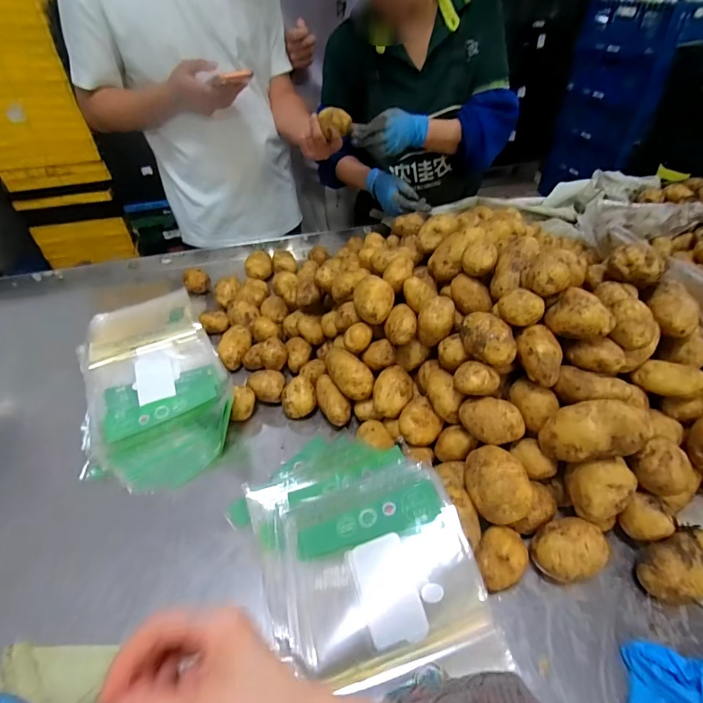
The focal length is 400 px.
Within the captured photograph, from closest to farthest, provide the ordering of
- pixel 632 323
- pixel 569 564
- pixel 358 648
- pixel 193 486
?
pixel 358 648, pixel 569 564, pixel 632 323, pixel 193 486

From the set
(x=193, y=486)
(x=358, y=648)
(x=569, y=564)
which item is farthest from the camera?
(x=193, y=486)

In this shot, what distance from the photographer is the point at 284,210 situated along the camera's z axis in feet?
3.970

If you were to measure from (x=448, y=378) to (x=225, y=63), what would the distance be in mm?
924

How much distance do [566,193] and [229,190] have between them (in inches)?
39.18

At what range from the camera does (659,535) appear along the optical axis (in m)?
0.489

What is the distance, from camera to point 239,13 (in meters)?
0.948

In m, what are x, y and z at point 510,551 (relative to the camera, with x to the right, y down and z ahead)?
(0.189, 0.238, 0.477)

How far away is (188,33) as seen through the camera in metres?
0.908

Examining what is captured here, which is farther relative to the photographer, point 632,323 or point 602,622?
point 632,323

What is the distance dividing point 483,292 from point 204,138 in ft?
2.538

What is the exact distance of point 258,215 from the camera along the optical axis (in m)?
1.103

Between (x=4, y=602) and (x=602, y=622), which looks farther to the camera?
(x=4, y=602)

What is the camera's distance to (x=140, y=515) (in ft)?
1.956

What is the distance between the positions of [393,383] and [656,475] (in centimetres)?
34.6

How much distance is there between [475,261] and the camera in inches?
24.10

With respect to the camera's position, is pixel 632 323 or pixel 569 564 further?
pixel 632 323

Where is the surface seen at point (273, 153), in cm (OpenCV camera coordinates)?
(-21.6, -54.7, 110.7)

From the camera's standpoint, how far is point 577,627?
1.531 ft

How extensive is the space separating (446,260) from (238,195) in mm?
648

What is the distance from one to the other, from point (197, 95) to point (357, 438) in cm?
81.5

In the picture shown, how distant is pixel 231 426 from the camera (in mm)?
688

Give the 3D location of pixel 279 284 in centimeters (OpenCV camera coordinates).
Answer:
(-16.3, -15.1, 90.9)
